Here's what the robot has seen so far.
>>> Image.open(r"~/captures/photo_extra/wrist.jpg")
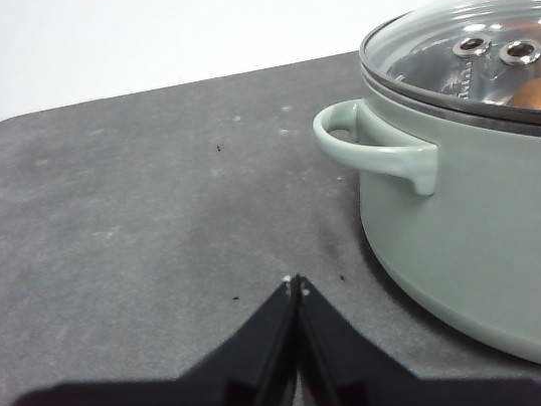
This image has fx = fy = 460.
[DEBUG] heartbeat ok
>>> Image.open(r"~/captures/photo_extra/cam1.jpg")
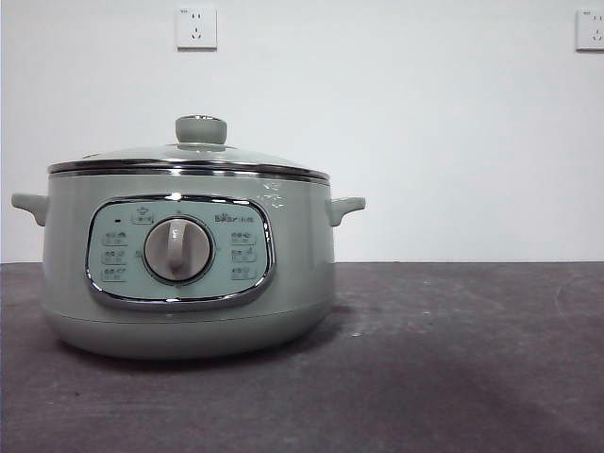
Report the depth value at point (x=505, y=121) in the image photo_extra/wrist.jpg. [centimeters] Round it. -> I'd estimate 17 centimetres.
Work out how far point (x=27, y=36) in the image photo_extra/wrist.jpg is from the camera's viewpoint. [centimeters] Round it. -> 69 centimetres, roughly.
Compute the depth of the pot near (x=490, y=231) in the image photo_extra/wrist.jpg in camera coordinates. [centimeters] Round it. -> 19 centimetres or so.
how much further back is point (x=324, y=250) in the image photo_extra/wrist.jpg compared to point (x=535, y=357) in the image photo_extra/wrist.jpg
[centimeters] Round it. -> It's 13 centimetres farther away.
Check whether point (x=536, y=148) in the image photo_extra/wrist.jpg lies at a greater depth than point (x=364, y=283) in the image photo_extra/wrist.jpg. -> No.
